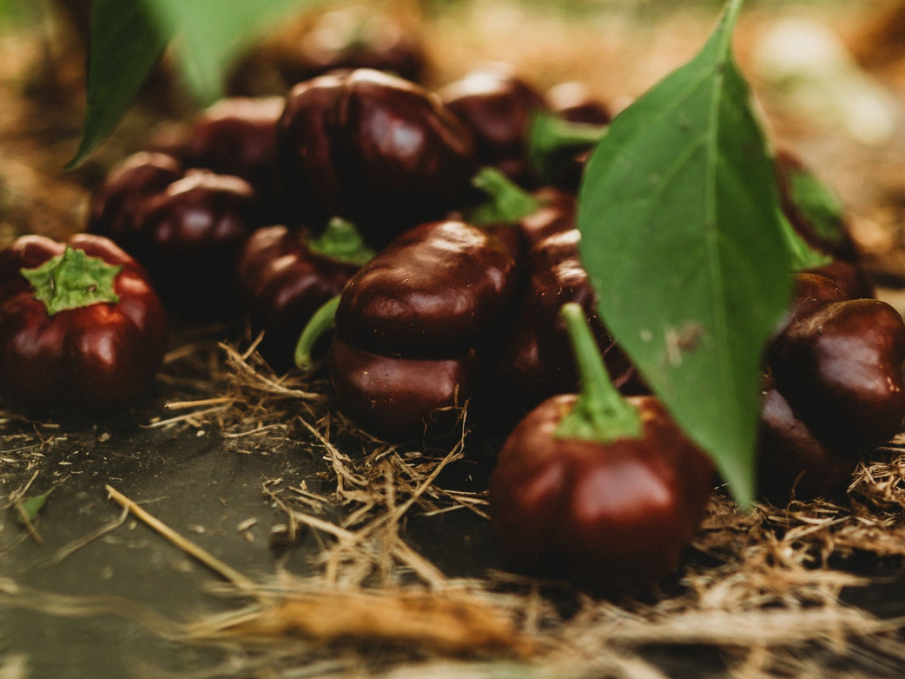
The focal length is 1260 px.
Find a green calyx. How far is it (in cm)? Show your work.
Pixel: (595, 390)
Endpoints: (571, 304), (610, 442)
Apparent size = sqrt((610 - 571)**2 + (442 - 304)**2) = 143 px
Physical size ~ 3.2 cm
Depth = focal length * physical size / apparent size = 1260 * 3.2 / 143 = 28.2 cm
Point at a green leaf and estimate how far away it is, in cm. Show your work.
Pixel: (690, 249)
Endpoints: (674, 75), (745, 504)
Apparent size = sqrt((745 - 674)**2 + (504 - 75)**2) = 435 px
Physical size ~ 8.9 cm
Depth = focal length * physical size / apparent size = 1260 * 8.9 / 435 = 25.8 cm
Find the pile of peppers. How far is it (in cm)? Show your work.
Pixel: (433, 306)
Endpoints: (8, 249), (902, 412)
Apparent size = sqrt((902 - 8)**2 + (412 - 249)**2) = 909 px
Physical size ~ 24.6 cm
Depth = focal length * physical size / apparent size = 1260 * 24.6 / 909 = 34.1 cm
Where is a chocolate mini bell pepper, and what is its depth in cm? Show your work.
Pixel: (597, 483)
Endpoints: (577, 304), (608, 592)
Apparent size = sqrt((608 - 577)**2 + (592 - 304)**2) = 290 px
Physical size ~ 6.2 cm
Depth = focal length * physical size / apparent size = 1260 * 6.2 / 290 = 26.9 cm
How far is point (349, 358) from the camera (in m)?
0.332
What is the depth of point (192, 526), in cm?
30.3
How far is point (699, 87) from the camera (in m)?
0.270
